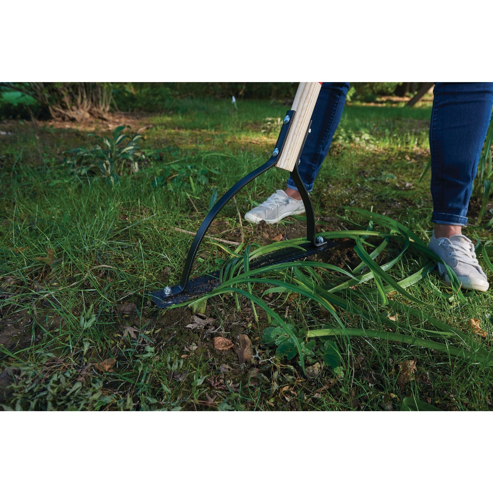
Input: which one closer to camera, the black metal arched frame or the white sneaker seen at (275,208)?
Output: the black metal arched frame
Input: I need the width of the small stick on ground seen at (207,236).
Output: about 0.007 m
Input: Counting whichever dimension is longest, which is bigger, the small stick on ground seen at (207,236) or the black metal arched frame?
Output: the black metal arched frame
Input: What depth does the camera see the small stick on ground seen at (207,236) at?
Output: about 0.988 m
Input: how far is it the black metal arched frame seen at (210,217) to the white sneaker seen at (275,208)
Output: about 0.354 m
